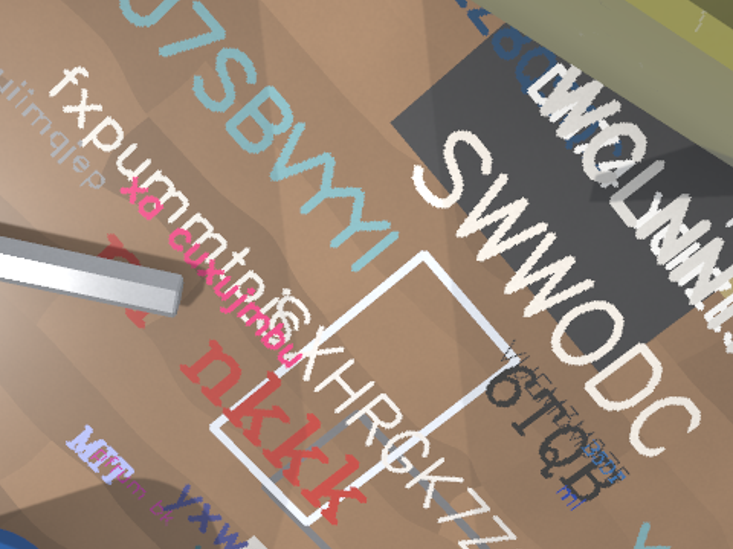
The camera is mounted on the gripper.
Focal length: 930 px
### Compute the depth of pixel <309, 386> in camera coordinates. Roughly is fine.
8 inches

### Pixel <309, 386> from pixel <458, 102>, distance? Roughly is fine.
3 inches

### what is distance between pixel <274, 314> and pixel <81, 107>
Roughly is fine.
2 inches

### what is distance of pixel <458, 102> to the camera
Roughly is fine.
8 inches

